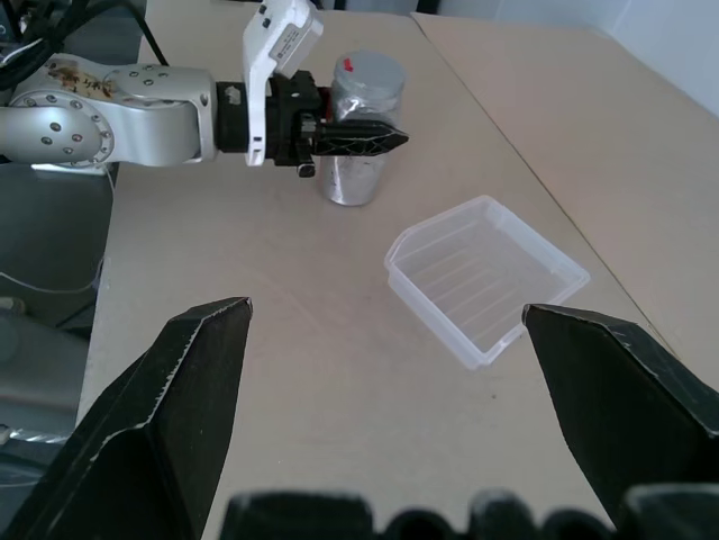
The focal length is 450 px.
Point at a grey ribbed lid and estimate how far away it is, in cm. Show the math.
Pixel: (367, 73)
Edges: (336, 67), (403, 82)
Size in the image = sqrt((403 - 336)**2 + (82 - 67)**2) = 69 px
Actual size ~ 4.9 cm
Distance = focal length * actual size / size in the image = 450 * 4.9 / 69 = 32.0 cm
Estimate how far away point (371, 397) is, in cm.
27.2
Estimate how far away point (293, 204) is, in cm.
37.2
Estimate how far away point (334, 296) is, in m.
0.319
